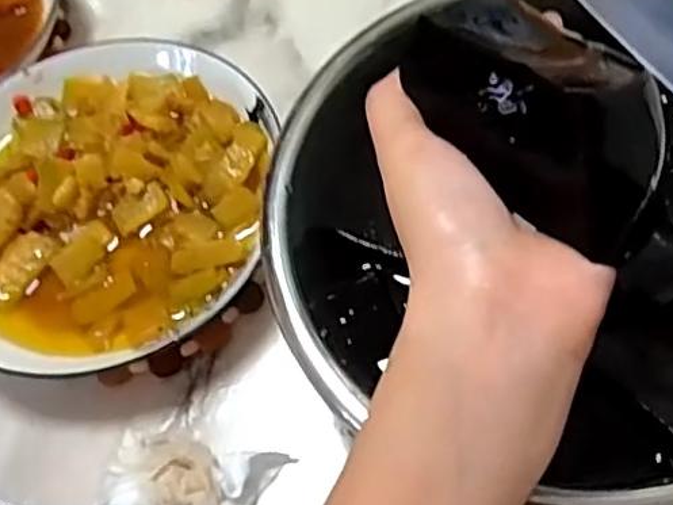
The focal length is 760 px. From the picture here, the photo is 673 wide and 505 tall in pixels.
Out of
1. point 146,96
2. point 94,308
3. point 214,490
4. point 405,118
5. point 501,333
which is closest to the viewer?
point 501,333

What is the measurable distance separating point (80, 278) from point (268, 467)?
0.14 metres

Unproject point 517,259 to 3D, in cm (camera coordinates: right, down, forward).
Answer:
(5.1, 0.2, 20.9)

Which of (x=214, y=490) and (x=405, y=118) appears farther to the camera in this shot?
(x=214, y=490)

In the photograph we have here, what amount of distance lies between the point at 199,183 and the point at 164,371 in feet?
0.32

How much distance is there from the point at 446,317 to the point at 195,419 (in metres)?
0.21

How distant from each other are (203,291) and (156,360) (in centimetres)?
4.4

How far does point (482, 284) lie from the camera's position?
206mm

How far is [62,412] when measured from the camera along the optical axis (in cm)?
39.7

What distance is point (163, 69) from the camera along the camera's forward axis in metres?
0.45

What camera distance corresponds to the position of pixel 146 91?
1.454 feet

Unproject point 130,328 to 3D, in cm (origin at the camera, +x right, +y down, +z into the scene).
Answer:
(-10.1, 3.7, 38.7)

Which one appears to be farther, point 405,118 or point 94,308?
point 94,308

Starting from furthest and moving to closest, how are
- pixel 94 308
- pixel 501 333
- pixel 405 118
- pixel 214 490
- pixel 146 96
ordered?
1. pixel 146 96
2. pixel 94 308
3. pixel 214 490
4. pixel 405 118
5. pixel 501 333

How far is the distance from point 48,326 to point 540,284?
27.4 cm

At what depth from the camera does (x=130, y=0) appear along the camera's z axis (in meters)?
0.52

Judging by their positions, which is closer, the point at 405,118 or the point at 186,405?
the point at 405,118

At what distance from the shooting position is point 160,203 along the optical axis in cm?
40.9

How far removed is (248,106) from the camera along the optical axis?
42.4 centimetres

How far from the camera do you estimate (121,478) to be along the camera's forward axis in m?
0.36

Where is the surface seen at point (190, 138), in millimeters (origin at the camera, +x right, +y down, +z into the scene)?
(-80, -64, 421)

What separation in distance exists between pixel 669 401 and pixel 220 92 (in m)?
0.30

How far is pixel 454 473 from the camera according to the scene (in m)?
0.21
